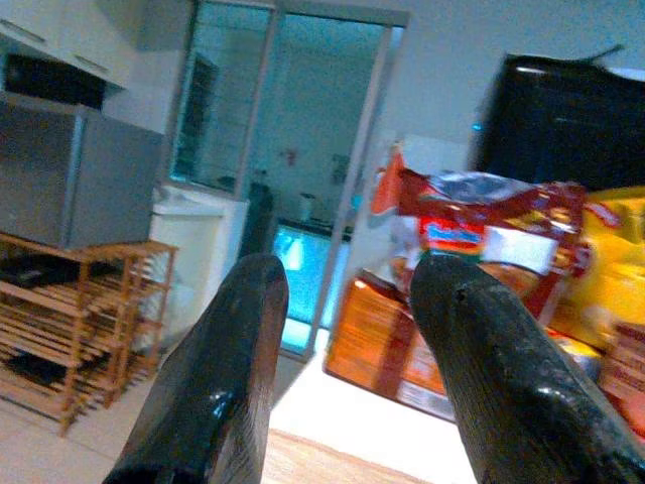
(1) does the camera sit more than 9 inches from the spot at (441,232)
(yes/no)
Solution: Yes.
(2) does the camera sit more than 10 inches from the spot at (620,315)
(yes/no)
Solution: Yes.
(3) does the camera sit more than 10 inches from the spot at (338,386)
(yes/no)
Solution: Yes.
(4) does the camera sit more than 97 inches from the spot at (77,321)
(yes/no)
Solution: No.
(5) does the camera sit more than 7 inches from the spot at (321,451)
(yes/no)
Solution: Yes.
